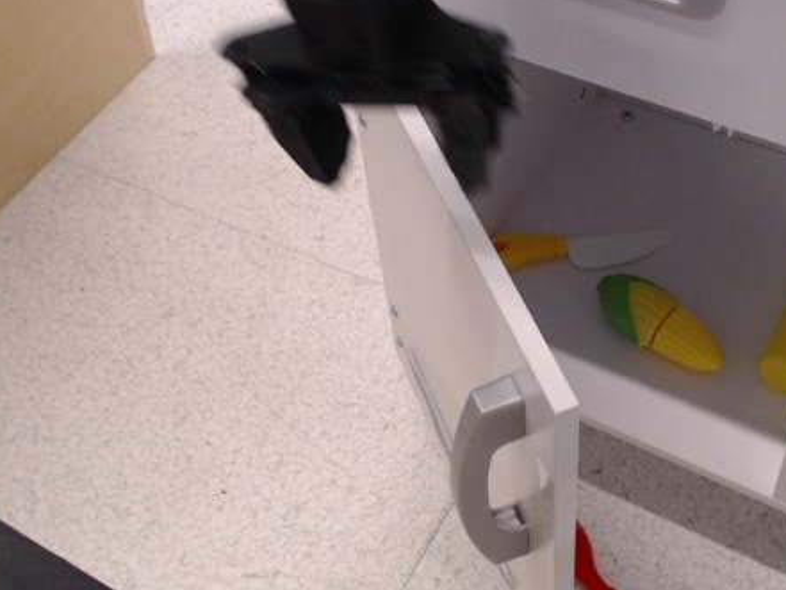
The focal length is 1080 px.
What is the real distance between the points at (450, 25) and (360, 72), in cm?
3.3
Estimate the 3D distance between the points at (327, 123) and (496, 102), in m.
0.075
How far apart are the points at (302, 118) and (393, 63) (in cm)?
5.0
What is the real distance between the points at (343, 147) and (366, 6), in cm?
10.0
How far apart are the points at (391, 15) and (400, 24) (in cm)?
0.9
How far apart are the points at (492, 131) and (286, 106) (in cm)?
7.6
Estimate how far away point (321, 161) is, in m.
0.403
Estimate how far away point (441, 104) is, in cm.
36.4
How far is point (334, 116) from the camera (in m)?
0.412
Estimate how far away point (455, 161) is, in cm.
38.2
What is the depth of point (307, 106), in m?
0.388
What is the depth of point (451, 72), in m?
0.362
